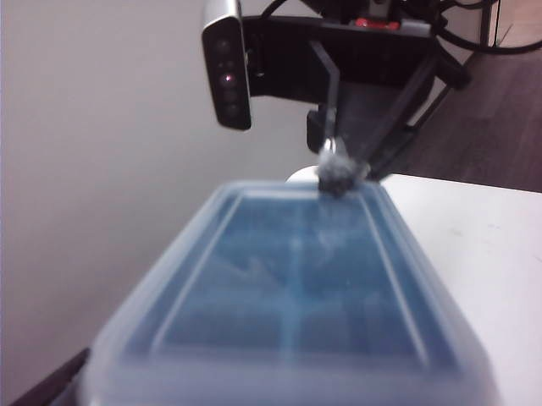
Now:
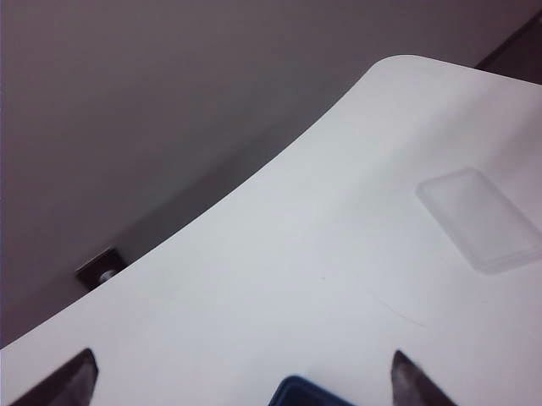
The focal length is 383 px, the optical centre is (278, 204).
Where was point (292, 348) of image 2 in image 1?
out of view
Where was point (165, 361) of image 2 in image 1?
out of view
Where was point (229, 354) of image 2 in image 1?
out of view
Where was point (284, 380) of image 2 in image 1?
out of view
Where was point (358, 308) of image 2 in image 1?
out of view
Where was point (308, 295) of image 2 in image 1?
out of view
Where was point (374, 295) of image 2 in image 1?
out of view
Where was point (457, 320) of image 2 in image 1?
out of view
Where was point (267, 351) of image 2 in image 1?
out of view
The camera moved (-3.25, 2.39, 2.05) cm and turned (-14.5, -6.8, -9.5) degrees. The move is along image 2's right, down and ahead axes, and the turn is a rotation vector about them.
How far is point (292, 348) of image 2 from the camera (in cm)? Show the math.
Same point in image 1: out of view, so can't triangulate
Depth ~ 28.3 cm
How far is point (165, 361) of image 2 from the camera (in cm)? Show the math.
Same point in image 1: out of view, so can't triangulate
Depth ~ 28.9 cm
